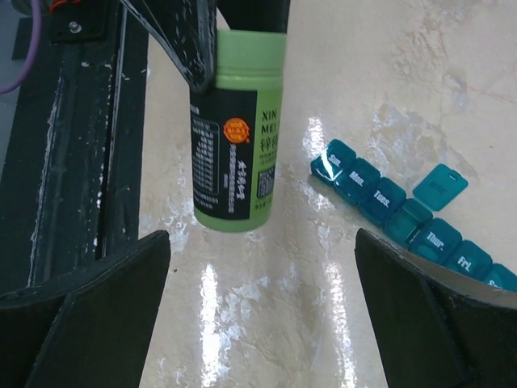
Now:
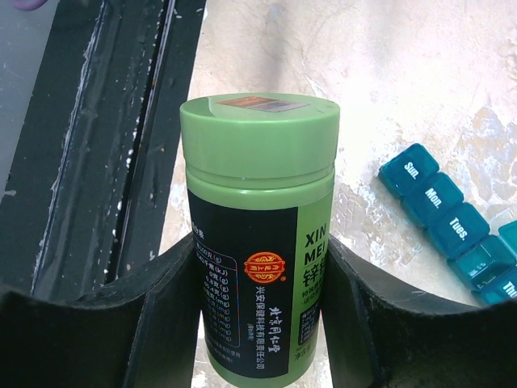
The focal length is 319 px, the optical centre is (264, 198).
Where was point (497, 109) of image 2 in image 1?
[394, 103]
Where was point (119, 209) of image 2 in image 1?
[95, 245]
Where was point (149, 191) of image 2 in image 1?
[122, 227]
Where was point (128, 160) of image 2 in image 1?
[98, 201]
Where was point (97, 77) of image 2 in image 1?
[62, 138]
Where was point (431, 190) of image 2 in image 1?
[354, 172]
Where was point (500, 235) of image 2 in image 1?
[415, 197]
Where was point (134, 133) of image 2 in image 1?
[100, 178]
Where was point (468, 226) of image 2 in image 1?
[389, 195]
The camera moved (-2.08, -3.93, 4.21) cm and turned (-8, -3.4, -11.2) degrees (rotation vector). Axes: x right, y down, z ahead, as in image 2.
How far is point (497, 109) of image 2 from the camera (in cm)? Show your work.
Match in image 1: (394, 103)
Lens distortion: small
Corrected for the turn = (394, 103) rotated by (8, 3.4, 11.2) degrees = (446, 81)
Parallax in x = 446 - 497 = -51 px
Pixels from centre = 446 - 264 = 182 px
Depth = (focal length × move right - pixels from centre × move ahead) / parallax = (319 × (-2.08) - 182 × 4.21) / (-51) = (-663.52 - 766.22) / (-51) = -1429.74 / (-51) = 28.0 cm
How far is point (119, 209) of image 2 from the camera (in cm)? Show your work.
Match in image 1: (95, 245)
Lens distortion: small
Corrected for the turn = (95, 245) rotated by (8, 3.4, 11.2) degrees = (118, 169)
Parallax in y = 169 - 209 = -40 px
Pixels from centre = 169 - 198 = -29 px
Depth = (focal length × move down - pixels from centre × move ahead) / parallax = (319 × (-3.93) - (-29) × 4.21) / (-40) = (-1253.67 - (-122.09)) / (-40) = -1131.58 / (-40) = 28.3 cm
